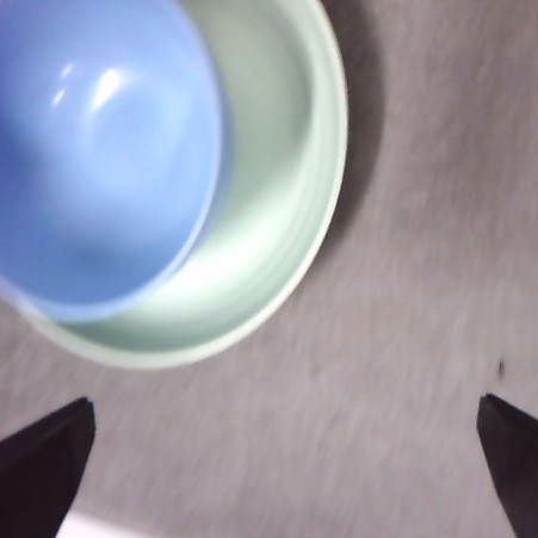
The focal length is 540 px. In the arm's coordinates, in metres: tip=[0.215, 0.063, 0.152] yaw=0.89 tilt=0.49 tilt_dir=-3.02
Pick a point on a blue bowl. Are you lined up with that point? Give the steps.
Blue bowl: pixel (80, 154)
Where the gripper would land: (387, 341)
Error right in the picture ≈ -0.159 m
Error up in the picture ≈ 0.090 m
Picture right, in the arm's axes = (cos(yaw), sin(yaw)) = (cos(0.89), sin(0.89)) = (0.629, 0.777)
Picture up, in the arm's axes = (-sin(yaw), cos(yaw)) = (-0.777, 0.629)
Move = error right × picture right + error up × picture up = -0.159 × (0.629, 0.777) + 0.090 × (-0.777, 0.629) = (-0.170, -0.067) m
Target = tip + move = (0.215, 0.063) + (-0.170, -0.067) = (0.045, -0.004) m
Distance to move = √((-0.170)² + (-0.067)²) = 0.183 m
Lined up (within 0.02 m)? 0.183 ≥ 0.02, so no
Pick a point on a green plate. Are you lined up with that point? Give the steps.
Green plate: pixel (277, 154)
Where the gripper would land: (387, 341)
Error right in the picture ≈ -0.053 m
Error up in the picture ≈ 0.087 m
Picture right, in the arm's axes = (cos(yaw), sin(yaw)) = (cos(0.89), sin(0.89)) = (0.629, 0.777)
Picture up, in the arm's axes = (-sin(yaw), cos(yaw)) = (-0.777, 0.629)
Move = error right × picture right + error up × picture up = -0.053 × (0.629, 0.777) + 0.087 × (-0.777, 0.629) = (-0.101, 0.014) m
Target = tip + move = (0.215, 0.063) + (-0.101, 0.014) = (0.114, 0.077) m
Distance to move = √((-0.101)² + 0.014²) = 0.102 m
Lined up (within 0.02 m)? 0.102 ≥ 0.02, so no
